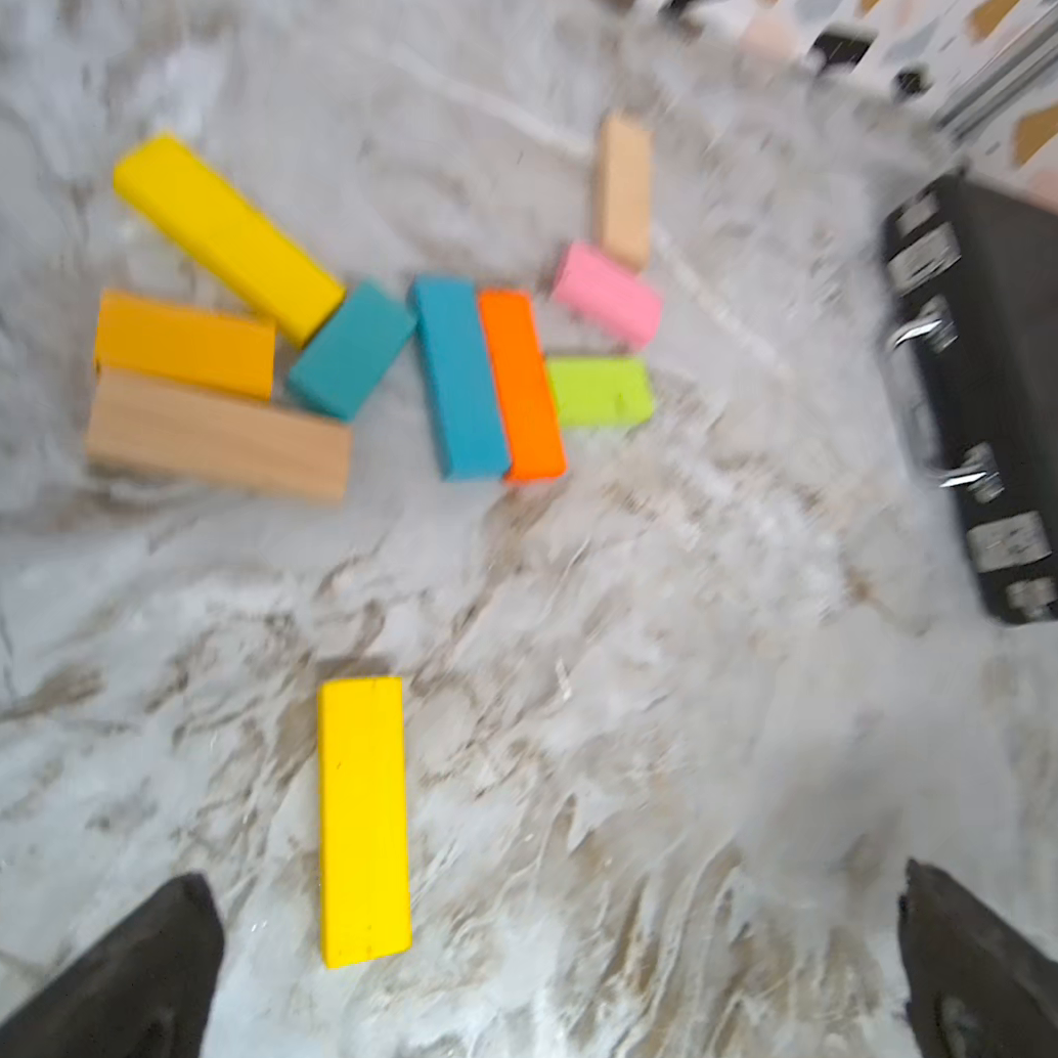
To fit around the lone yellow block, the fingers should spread 31 mm.
